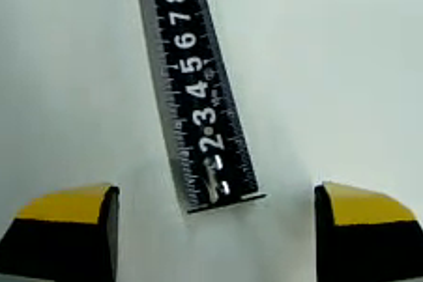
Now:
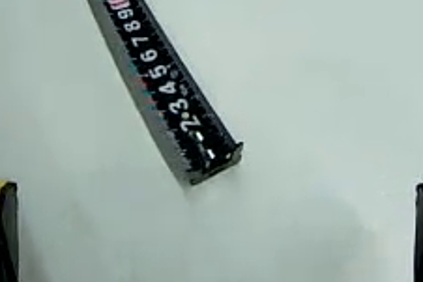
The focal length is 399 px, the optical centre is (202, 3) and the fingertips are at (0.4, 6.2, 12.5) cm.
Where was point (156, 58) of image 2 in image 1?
[193, 47]
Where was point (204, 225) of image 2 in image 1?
[197, 256]
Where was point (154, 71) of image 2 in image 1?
[186, 63]
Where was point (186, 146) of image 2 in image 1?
[198, 173]
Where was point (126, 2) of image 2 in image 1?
out of view
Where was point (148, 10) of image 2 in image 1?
out of view
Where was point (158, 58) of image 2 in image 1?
[195, 47]
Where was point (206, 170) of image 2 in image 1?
[213, 204]
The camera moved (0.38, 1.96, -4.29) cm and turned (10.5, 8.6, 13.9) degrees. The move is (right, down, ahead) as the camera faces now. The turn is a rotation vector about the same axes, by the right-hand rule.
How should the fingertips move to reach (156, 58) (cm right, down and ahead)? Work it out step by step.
Match in image 1: (193, 47)
Lens distortion: small
Corrected for the turn = (193, 47) rotated by (-10.5, -8.6, -13.9) degrees = (152, 132)
Disparity in y = 132 - 58 = 74 px
Pixels from centre = 132 - 3 = 129 px
Depth = (focal length * move down - pixels from centre * move ahead) / disparity = (399 * 1.96 - 129 * (-4.29)) / 74 = (782.04 - (-553.41)) / 74 = 1335.45 / 74 = 18.0 cm
Right of the camera = (x - centre x) * depth / focal length = (156 - 202) * 18.0 / 399 = -2.1 cm
Down from the camera = (y - centre y) * depth / focal length = (58 - 3) * 18.0 / 399 = 2.5 cm
Offset = (right, down, depth) - fingertips = (-2.1, 2.5, 18.0) - (0.4, 6.2, 12.5) = (-2.5, -3.7, 5.5) cm
Would closing now pinch that exact spot? no
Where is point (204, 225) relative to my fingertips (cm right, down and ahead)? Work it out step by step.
Match in image 1: (197, 256)
Lens distortion: too large to triangulate
Depth by eye ≈ 14.7 cm
Right of the camera ≈ 0.1 cm
Down from the camera ≈ 9.2 cm
Offset = (right, down, depth) - fingertips = (0.1, 9.2, 14.7) - (0.4, 6.2, 12.5) = (-0.3, 3.0, 2.2) cm
Would closing now pinch that exact spot? no
